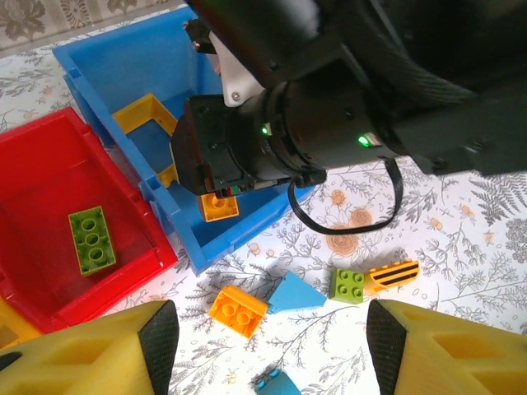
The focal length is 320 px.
Q1. Should someone push the orange-yellow brick at [218, 205] rightward, as the camera sees it, to bring it within the gripper's reach?
A1. yes

Q2. From which side should air be blown at the red bin at [50, 165] to move it away from the photo's middle, right or left?
A2. right

